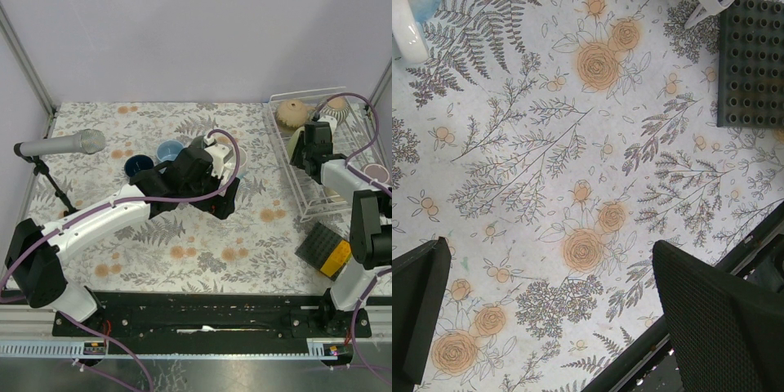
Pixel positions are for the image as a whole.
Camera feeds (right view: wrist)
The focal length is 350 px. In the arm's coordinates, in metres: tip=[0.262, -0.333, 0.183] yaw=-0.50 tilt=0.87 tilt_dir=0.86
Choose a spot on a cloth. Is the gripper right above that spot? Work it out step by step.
Cloth: at (549, 278)
Going straight down, the gripper lands at: (504, 215)
Error right in the picture ≈ 0.041 m
Error up in the picture ≈ -0.060 m
Picture right, in the arm's axes = (cos(yaw), sin(yaw)) = (cos(-0.50), sin(-0.50)) = (0.878, -0.479)
Picture up, in the arm's axes = (-sin(yaw), cos(yaw)) = (0.479, 0.878)
Move = error right × picture right + error up × picture up = 0.041 × (0.878, -0.479) + (-0.060) × (0.479, 0.878) = (0.007, -0.072) m
Target = tip + move = (0.262, -0.333) + (0.007, -0.072) = (0.269, -0.405) m
Length of the move = √(0.007² + (-0.072)²) = 0.072 m
Lined up (within 0.02 m)? 0.072 ≥ 0.02, so no
